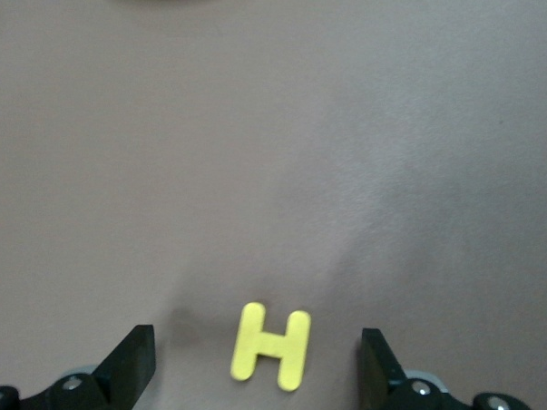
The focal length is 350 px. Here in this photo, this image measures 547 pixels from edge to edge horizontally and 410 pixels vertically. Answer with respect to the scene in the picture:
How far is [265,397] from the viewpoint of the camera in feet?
0.493

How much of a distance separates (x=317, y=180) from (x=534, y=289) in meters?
0.108

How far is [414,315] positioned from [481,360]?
0.032m

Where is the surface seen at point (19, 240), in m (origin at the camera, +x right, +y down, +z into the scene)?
(-0.132, 0.019, 0.184)

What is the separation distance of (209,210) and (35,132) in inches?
4.59

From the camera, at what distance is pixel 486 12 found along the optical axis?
195mm

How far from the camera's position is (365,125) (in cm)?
18.3

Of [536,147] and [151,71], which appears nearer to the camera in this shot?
[536,147]

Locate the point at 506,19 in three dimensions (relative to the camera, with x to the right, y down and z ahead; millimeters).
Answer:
(129, -102, 192)

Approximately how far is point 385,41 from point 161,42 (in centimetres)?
13.1

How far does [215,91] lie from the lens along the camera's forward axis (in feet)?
0.653

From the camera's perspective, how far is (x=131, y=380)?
12.7cm

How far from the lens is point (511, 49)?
0.611 ft

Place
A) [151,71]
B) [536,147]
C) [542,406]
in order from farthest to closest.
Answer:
[151,71] → [536,147] → [542,406]

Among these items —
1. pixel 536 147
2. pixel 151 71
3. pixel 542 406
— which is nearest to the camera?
pixel 542 406

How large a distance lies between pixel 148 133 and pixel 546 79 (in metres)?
0.212

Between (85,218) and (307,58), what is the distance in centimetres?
14.8

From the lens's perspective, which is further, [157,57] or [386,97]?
[157,57]

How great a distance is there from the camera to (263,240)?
0.559 ft

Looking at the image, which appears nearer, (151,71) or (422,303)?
(422,303)

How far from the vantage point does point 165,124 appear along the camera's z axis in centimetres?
19.6

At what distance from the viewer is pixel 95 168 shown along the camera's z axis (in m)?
0.193

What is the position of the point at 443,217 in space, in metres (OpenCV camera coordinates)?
(0.080, 0.006, 0.164)
